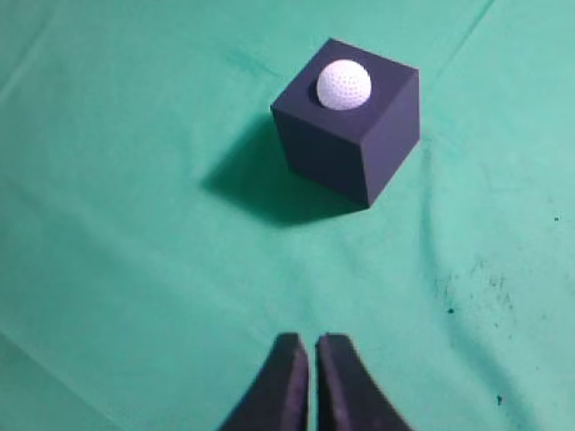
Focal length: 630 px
Judge whether the ball lies more than 800 millimeters away from the camera. (Y/N)
=> N
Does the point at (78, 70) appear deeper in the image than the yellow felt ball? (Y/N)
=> no yellow felt ball visible
Where in the image do you see the cube, and how far from the camera (in millimeters)?
=> (350, 143), 437 millimeters
